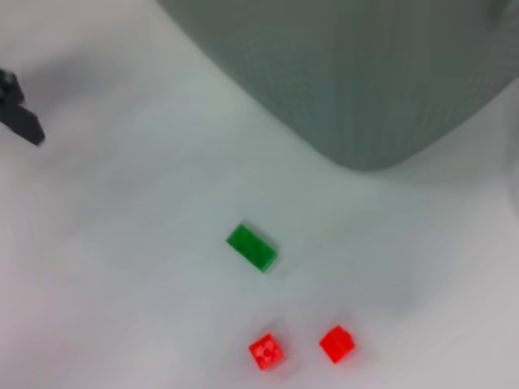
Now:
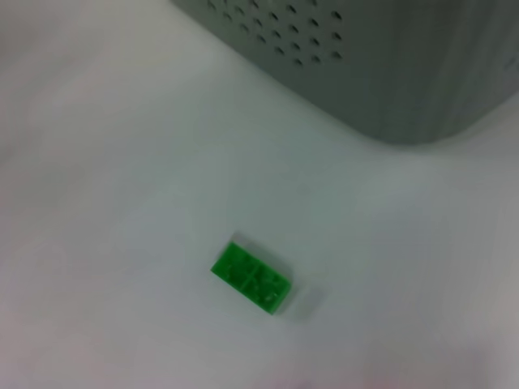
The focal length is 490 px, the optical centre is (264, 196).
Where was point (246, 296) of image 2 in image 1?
[247, 259]
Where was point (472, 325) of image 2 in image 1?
[389, 287]
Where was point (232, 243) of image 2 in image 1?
[241, 225]
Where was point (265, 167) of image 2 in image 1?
[267, 177]
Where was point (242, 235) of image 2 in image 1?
[248, 221]
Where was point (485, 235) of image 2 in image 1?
[405, 231]
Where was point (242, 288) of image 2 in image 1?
[244, 253]
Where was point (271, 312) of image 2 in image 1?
[262, 271]
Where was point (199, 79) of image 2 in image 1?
[227, 114]
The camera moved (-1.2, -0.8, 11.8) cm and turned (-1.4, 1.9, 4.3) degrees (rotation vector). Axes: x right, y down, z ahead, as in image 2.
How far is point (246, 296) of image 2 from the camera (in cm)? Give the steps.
Same point in image 1: (247, 259)
Lens distortion: small
Without the rotation = (247, 259) rotated by (1.4, -1.9, -4.3) degrees = (235, 249)
Disparity in y = 249 - 296 = -47 px
Pixels from centre = 249 - 196 = 53 px
Depth = (focal length × move down - pixels from centre × move ahead) / disparity = (490 × (-0.8) - 53 × 11.8) / (-47) = (-392 - 625.4) / (-47) = -1017.4 / (-47) = 21.6 cm
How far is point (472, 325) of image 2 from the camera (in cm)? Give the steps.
Same point in image 1: (389, 287)
Lens distortion: small
Without the rotation = (389, 287) rotated by (1.4, -1.9, -4.3) degrees = (377, 265)
Disparity in x = 377 - 472 = -95 px
Pixels from centre = 377 - 264 = 113 px
Depth = (focal length × move right - pixels from centre × move ahead) / disparity = (490 × (-1.2) - 113 × 11.8) / (-95) = (-588 - 1333.4) / (-95) = -1921.4 / (-95) = 20.2 cm
